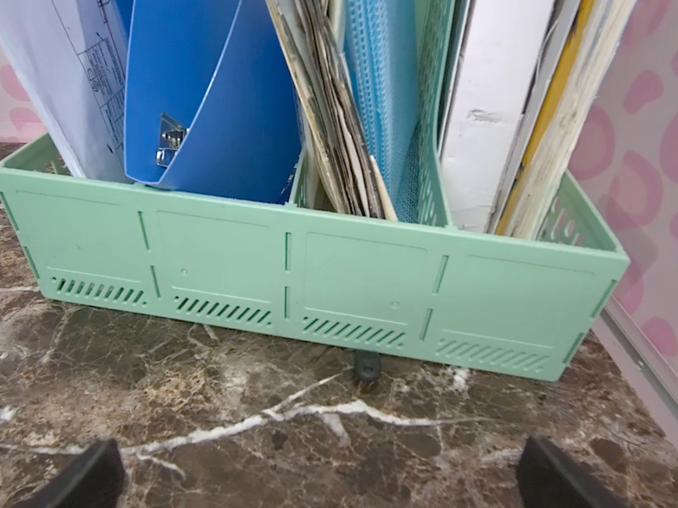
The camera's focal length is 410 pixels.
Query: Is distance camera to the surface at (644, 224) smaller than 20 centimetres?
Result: No.
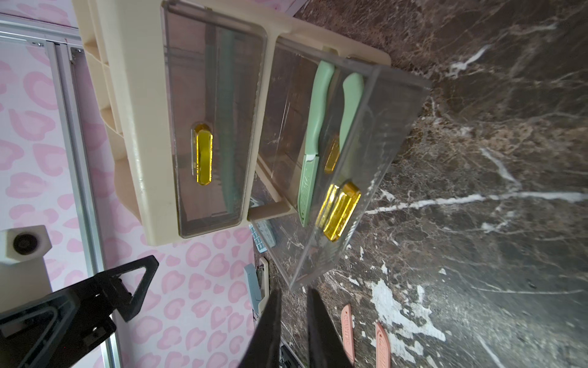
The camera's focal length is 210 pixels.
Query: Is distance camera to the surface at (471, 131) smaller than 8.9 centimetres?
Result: No.
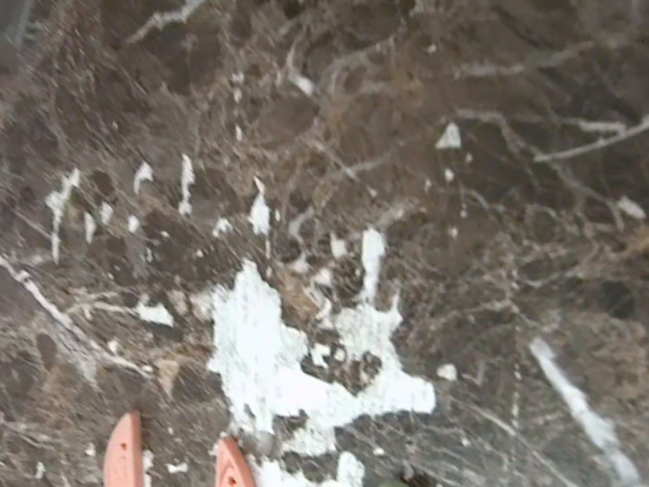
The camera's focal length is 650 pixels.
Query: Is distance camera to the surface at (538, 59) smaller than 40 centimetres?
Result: Yes.
